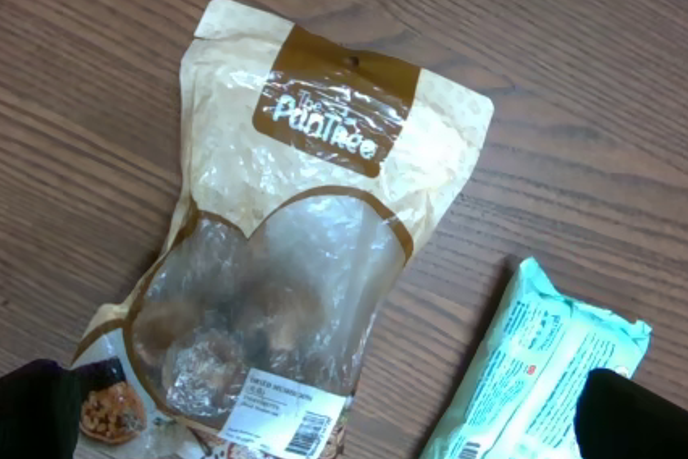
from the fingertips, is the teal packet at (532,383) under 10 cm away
No
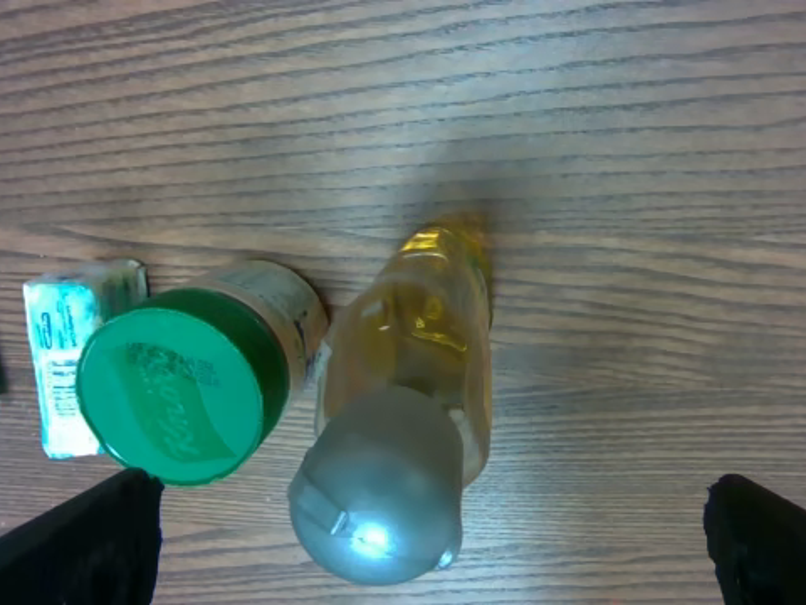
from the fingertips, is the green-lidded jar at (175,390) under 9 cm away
No
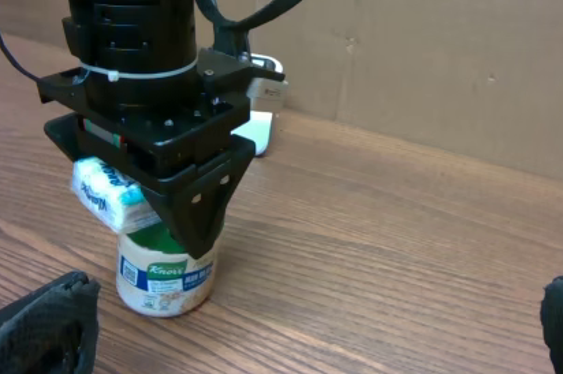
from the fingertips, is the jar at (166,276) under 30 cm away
Yes
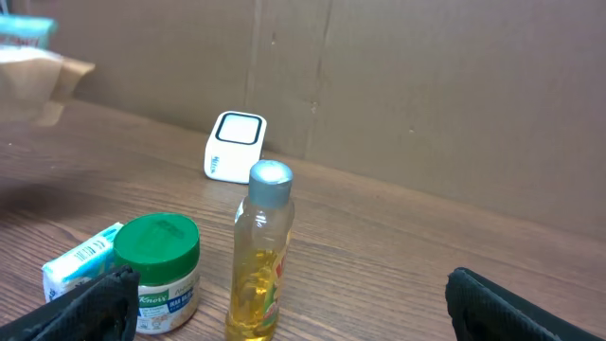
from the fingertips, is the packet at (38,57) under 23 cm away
No
